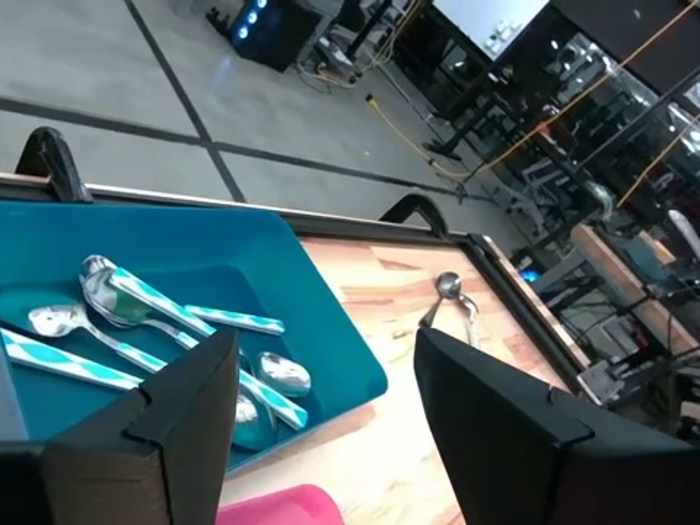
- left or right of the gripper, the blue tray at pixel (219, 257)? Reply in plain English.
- To bring the tool in line with the blue tray at pixel (219, 257), nudge it left.
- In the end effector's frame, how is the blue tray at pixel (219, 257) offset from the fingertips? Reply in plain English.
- In the end effector's own frame, reaching the blue tray at pixel (219, 257) takes a move of 7.0 centimetres left, 8.1 centimetres down and 30.5 centimetres forward.
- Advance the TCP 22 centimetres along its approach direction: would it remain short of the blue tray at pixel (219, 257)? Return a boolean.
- true
